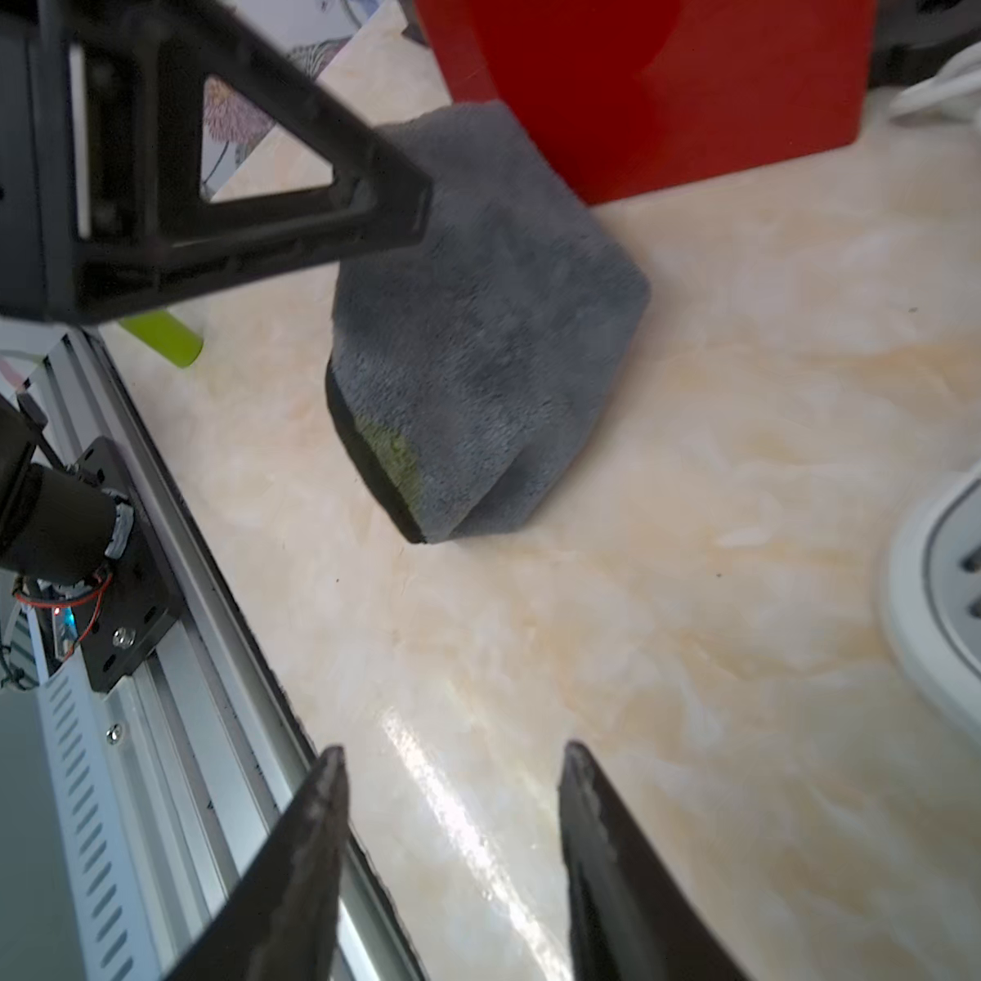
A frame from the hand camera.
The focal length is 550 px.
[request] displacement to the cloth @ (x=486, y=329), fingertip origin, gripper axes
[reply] Right: 1.0cm, then up: 4.1cm, then forward: 13.8cm.
